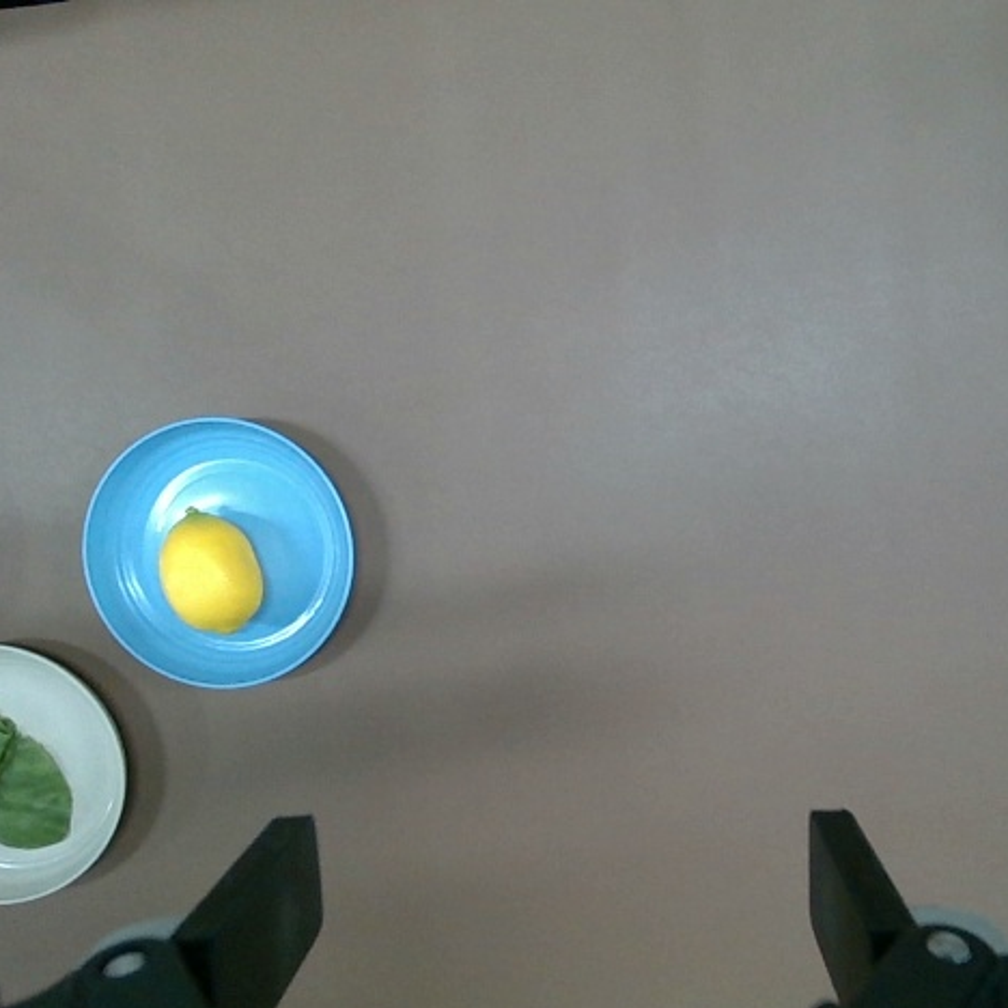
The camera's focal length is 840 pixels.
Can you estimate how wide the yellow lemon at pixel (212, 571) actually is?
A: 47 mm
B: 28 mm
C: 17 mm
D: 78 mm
D
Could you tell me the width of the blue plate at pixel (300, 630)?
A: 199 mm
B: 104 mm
A
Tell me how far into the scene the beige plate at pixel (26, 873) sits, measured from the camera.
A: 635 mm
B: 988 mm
A
